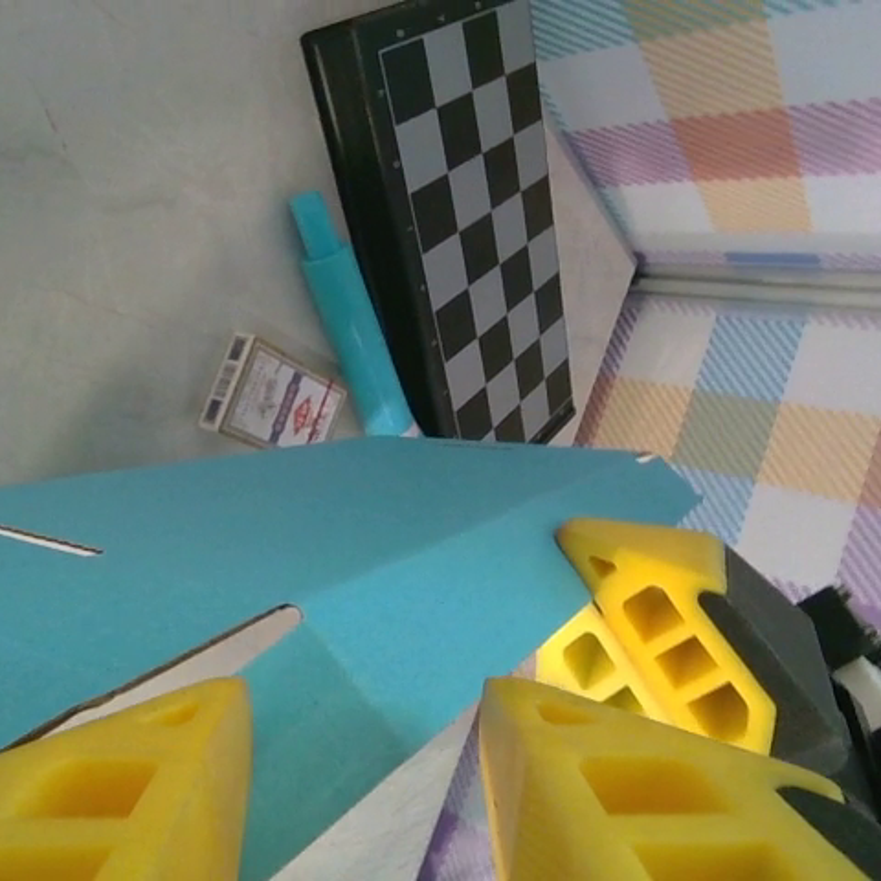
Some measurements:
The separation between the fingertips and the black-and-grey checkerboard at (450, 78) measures 44.3 cm.
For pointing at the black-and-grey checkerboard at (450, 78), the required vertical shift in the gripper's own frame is up.
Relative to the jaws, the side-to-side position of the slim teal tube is 1.4 cm to the left.
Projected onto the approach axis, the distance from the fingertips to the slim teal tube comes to 36.2 cm.
